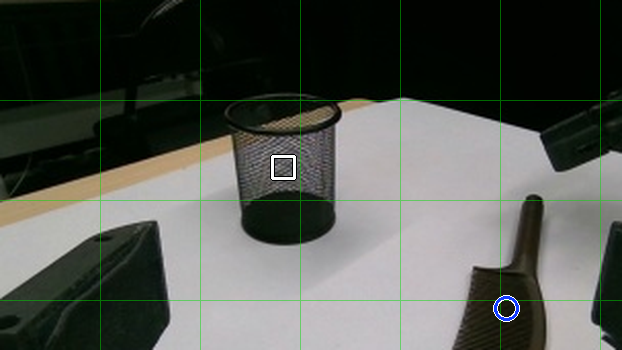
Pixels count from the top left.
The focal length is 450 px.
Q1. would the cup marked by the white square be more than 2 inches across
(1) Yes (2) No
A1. 1

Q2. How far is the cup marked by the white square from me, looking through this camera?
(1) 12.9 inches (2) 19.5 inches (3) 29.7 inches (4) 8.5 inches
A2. 1

